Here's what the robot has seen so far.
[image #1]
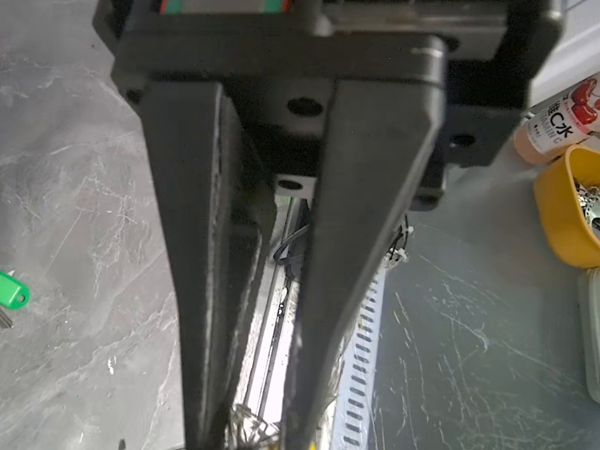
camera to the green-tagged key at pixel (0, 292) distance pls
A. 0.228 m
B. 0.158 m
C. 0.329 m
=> C
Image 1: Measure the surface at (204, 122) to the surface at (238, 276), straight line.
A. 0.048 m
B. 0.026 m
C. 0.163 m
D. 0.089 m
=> A
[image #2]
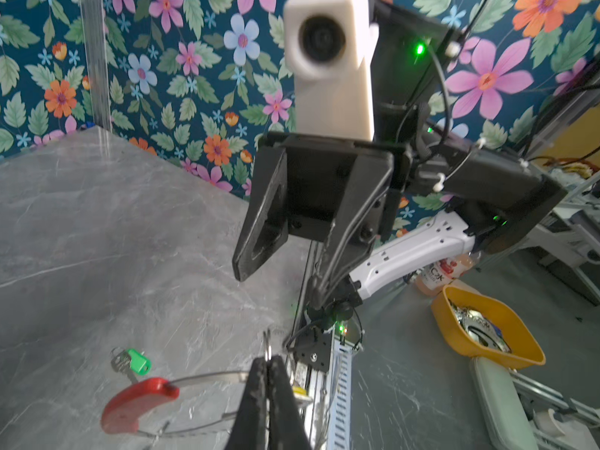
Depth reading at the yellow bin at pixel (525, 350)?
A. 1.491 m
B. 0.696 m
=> B
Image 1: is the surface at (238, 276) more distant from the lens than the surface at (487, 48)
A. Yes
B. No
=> A
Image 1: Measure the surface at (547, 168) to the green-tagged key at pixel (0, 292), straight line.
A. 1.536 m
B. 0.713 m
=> B
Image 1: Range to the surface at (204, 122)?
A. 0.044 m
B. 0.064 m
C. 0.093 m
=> C
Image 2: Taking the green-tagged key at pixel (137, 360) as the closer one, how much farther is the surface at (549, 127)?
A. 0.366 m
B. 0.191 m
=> B
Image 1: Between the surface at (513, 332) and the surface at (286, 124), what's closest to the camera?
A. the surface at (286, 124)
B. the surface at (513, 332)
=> A
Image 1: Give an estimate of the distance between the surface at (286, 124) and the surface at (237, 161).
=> 0.015 m.
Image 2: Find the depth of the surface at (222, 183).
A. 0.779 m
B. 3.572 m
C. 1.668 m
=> A
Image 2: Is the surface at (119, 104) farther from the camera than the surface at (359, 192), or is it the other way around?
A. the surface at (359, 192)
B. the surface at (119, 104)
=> B
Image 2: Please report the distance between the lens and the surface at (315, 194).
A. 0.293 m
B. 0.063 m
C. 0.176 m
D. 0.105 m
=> C
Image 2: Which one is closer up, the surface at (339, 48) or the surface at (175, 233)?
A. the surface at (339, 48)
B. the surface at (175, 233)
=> A
